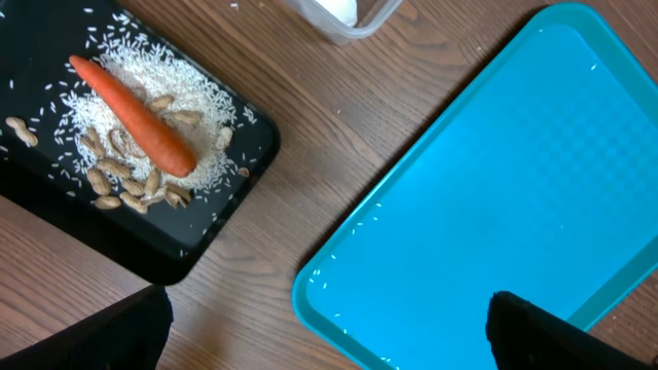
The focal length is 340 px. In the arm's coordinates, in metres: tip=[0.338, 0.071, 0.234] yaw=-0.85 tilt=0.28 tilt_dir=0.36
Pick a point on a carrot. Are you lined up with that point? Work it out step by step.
Carrot: pixel (168, 150)
Going straight down, the gripper lands at: (305, 172)
Gap right in the image ≈ -0.116 m
Gap up in the image ≈ 0.024 m
Image right, in the arm's axes = (cos(yaw), sin(yaw)) = (cos(-0.85), sin(-0.85)) = (0.660, -0.751)
Image up, in the arm's axes = (-sin(yaw), cos(yaw)) = (0.751, 0.660)
Move = gap right * image right + gap up * image up = -0.116 * (0.660, -0.751) + 0.024 * (0.751, 0.660) = (-0.059, 0.103) m
Target = tip + move = (0.338, 0.071) + (-0.059, 0.103) = (0.279, 0.174) m
Length of the move = sqrt((-0.059)^2 + 0.103^2) = 0.119 m
Lined up (within 0.02 m)? 0.119 >= 0.02, so no
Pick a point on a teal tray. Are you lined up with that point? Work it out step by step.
Teal tray: pixel (510, 209)
Going straight down, the gripper lands at: (305, 172)
Gap right in the image ≈ 0.217 m
Gap up in the image ≈ -0.040 m
Image right, in the arm's axes = (cos(yaw), sin(yaw)) = (cos(-0.85), sin(-0.85)) = (0.660, -0.751)
Image up, in the arm's axes = (-sin(yaw), cos(yaw)) = (0.751, 0.660)
Move = gap right * image right + gap up * image up = 0.217 * (0.660, -0.751) + (-0.040) * (0.751, 0.660) = (0.113, -0.189) m
Target = tip + move = (0.338, 0.071) + (0.113, -0.189) = (0.451, -0.118) m
Length of the move = sqrt(0.113^2 + (-0.189)^2) = 0.220 m
Lined up (within 0.02 m)? 0.220 >= 0.02, so no
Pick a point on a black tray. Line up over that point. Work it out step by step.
Black tray: pixel (156, 243)
Going straight down, the gripper lands at: (305, 172)
Gap right in the image ≈ -0.148 m
Gap up in the image ≈ -0.070 m
Image right, in the arm's axes = (cos(yaw), sin(yaw)) = (cos(-0.85), sin(-0.85)) = (0.660, -0.751)
Image up, in the arm's axes = (-sin(yaw), cos(yaw)) = (0.751, 0.660)
Move = gap right * image right + gap up * image up = -0.148 * (0.660, -0.751) + (-0.070) * (0.751, 0.660) = (-0.150, 0.065) m
Target = tip + move = (0.338, 0.071) + (-0.150, 0.065) = (0.188, 0.136) m
Length of the move = sqrt((-0.150)^2 + 0.065^2) = 0.163 m
Lined up to begin with (within 0.02 m)? 0.163 >= 0.02, so no
